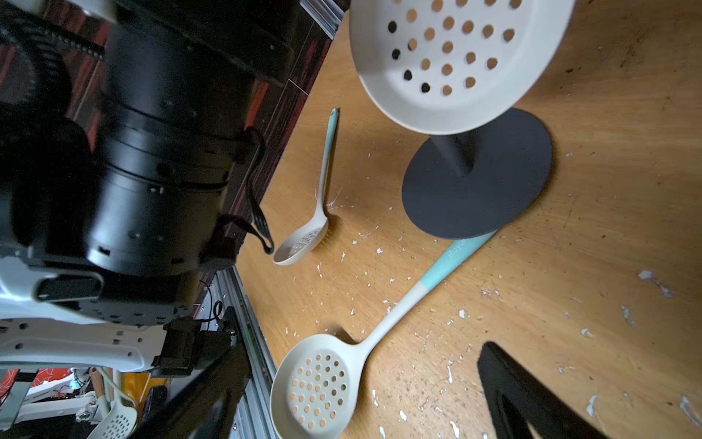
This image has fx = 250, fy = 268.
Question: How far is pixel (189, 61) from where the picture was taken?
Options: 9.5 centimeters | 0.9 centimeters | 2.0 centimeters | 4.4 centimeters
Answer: 9.5 centimeters

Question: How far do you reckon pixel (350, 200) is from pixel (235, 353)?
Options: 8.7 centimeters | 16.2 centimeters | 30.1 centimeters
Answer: 30.1 centimeters

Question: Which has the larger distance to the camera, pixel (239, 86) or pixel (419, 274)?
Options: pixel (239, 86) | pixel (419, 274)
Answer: pixel (419, 274)

